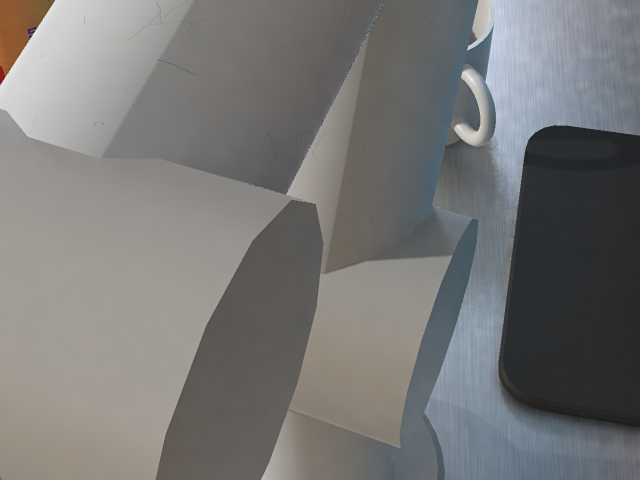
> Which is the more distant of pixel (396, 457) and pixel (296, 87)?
Pixel (396, 457).
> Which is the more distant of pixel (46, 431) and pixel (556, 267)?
Pixel (556, 267).
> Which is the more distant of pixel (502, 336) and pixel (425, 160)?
Pixel (502, 336).
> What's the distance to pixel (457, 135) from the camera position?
838 millimeters.
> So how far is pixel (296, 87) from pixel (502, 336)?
457 millimeters.
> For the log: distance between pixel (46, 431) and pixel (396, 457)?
434 millimeters.
